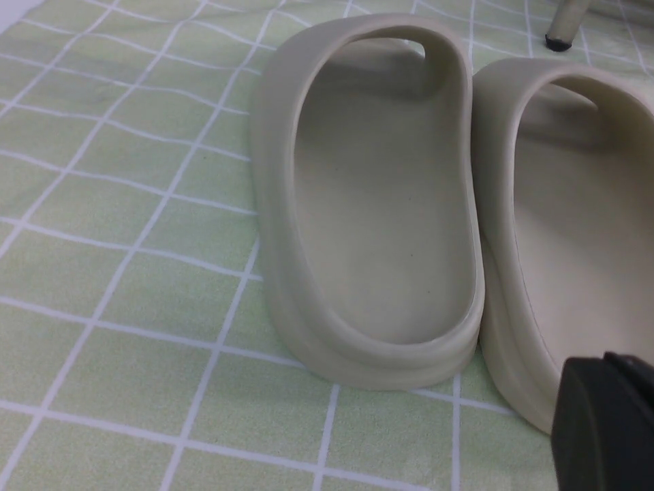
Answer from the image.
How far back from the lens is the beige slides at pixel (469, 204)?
10.4 in or so.
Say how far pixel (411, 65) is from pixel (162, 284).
I get 7.8 in.
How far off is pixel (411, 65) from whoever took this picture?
The depth is 14.2 in.
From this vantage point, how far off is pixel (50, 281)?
The depth is 9.9 in.
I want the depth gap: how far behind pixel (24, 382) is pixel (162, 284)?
1.5 in behind.
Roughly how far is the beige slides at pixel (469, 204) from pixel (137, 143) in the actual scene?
Roughly 6.7 in in a straight line.
